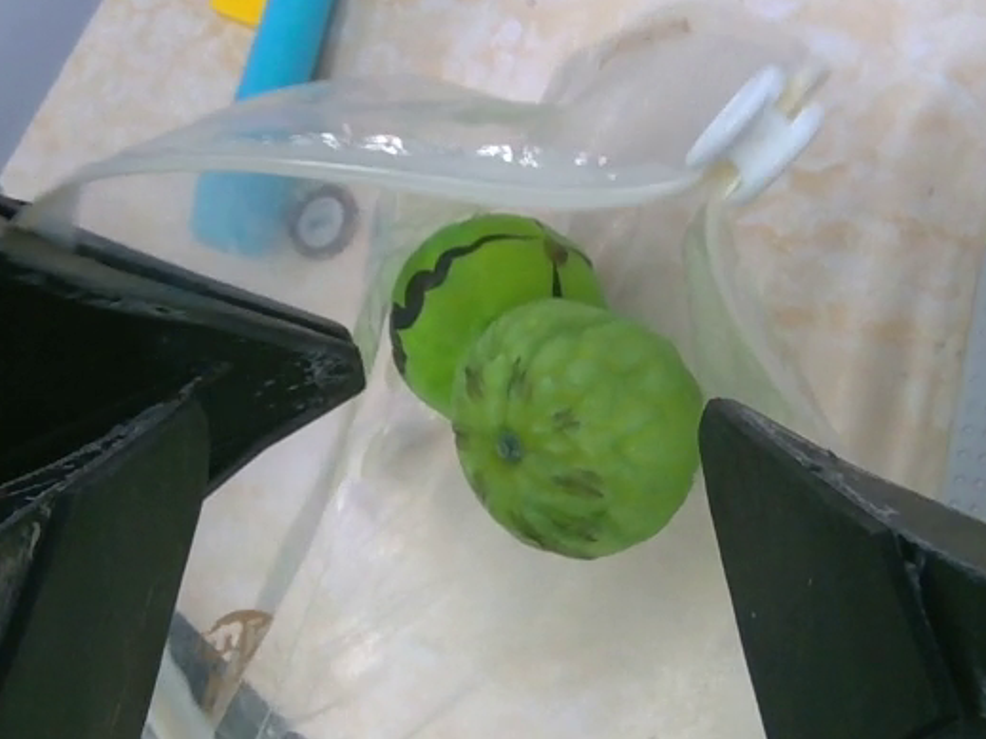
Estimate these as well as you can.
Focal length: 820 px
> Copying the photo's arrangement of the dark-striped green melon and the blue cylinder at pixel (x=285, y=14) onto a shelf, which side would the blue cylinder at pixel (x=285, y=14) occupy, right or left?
Left
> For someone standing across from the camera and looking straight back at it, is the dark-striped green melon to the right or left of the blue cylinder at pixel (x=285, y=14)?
Left
